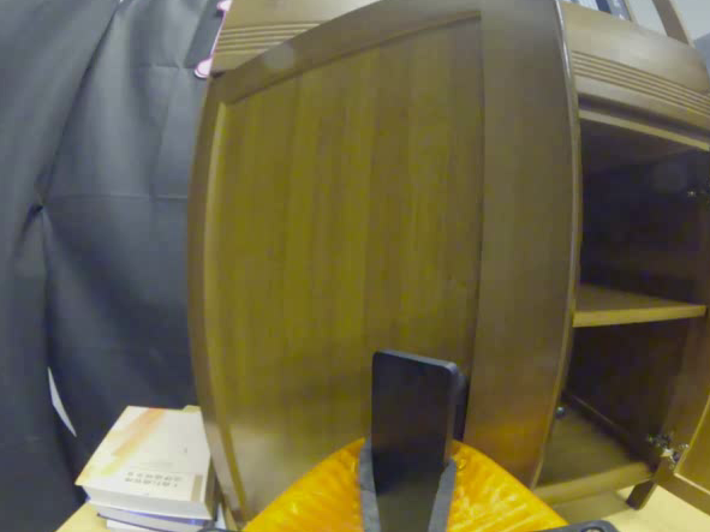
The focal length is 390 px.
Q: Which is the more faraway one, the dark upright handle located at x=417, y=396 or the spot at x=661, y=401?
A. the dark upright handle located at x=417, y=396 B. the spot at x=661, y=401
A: B. the spot at x=661, y=401
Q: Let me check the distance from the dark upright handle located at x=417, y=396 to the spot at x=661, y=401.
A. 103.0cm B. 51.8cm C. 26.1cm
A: B. 51.8cm
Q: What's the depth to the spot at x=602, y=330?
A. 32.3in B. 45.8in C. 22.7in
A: C. 22.7in
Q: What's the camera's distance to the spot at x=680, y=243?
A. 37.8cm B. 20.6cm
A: A. 37.8cm
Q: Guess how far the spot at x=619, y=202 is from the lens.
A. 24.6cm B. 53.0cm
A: B. 53.0cm
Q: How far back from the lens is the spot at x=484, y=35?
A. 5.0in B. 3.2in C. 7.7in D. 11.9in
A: A. 5.0in
